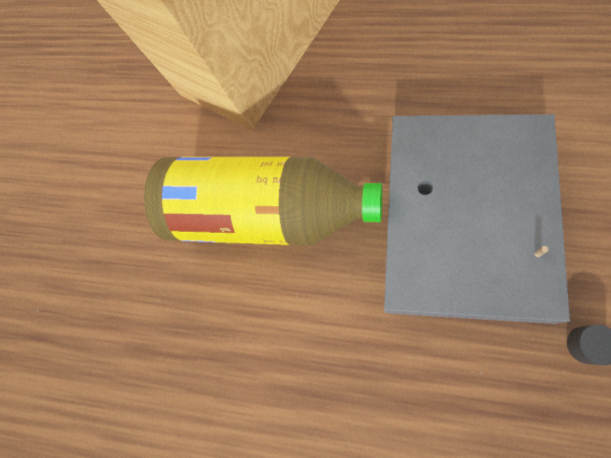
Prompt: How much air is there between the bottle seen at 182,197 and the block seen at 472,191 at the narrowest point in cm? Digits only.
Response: 0.6

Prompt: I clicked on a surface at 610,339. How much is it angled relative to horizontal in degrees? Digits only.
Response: 0

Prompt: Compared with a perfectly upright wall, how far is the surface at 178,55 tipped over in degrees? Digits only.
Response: 0

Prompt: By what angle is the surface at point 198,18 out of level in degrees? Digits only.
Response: 90

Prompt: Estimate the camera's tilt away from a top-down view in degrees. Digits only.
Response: 21

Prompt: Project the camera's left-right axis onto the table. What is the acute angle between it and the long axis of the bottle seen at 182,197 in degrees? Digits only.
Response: 5

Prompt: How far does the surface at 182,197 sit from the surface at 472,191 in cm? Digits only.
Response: 21.8

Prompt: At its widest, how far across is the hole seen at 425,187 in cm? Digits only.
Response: 1.2

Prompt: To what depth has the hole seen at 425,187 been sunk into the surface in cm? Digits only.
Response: 2.0

